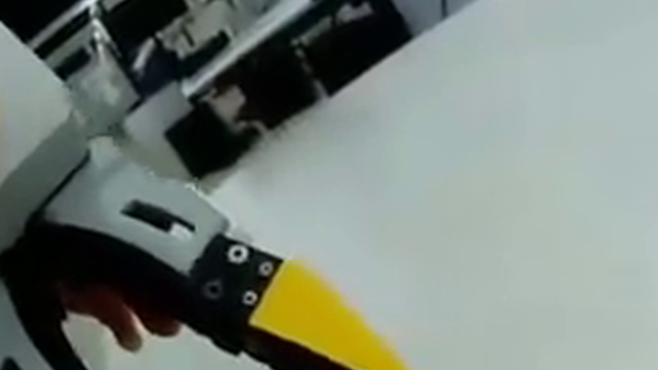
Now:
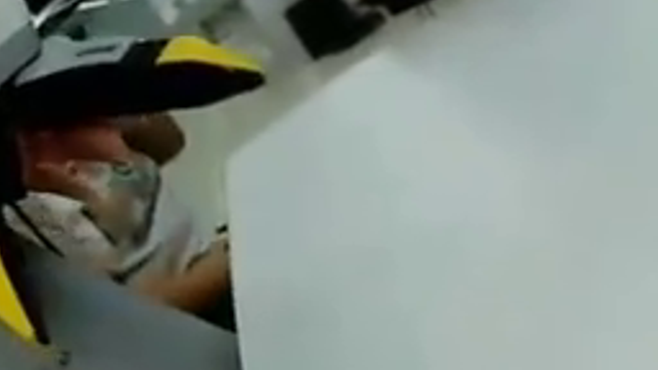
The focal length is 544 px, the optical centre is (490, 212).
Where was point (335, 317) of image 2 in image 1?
out of view
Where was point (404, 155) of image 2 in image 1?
hidden
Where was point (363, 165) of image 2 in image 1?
hidden
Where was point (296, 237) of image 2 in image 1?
[156, 357]
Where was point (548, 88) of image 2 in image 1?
[351, 205]
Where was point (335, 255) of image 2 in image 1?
out of view
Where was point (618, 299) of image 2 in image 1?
out of view
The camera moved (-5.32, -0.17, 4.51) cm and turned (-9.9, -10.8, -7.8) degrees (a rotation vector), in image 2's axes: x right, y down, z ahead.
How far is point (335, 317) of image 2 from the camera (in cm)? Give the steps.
Same point in image 1: out of view, so can't triangulate
Estimated depth ≈ 23.6 cm
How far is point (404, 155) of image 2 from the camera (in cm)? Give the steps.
Same point in image 1: hidden, so can't triangulate
Estimated depth ≈ 32.1 cm
